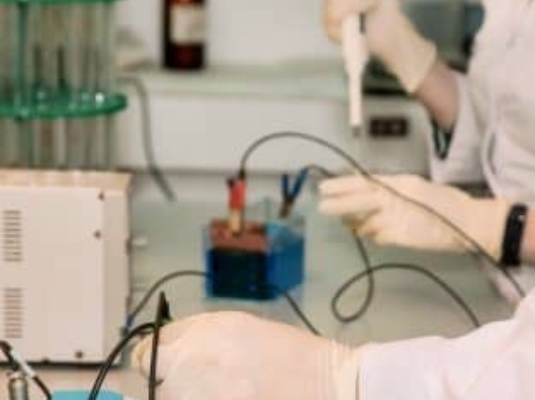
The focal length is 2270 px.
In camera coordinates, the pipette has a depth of 2.5 metres.
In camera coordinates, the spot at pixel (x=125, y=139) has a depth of 2.8 metres.
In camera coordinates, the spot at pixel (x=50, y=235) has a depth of 2.1 metres.
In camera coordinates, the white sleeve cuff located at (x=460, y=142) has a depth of 2.6 metres.
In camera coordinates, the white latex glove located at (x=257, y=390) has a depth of 1.7 metres.
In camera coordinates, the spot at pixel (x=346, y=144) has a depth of 2.9 metres.
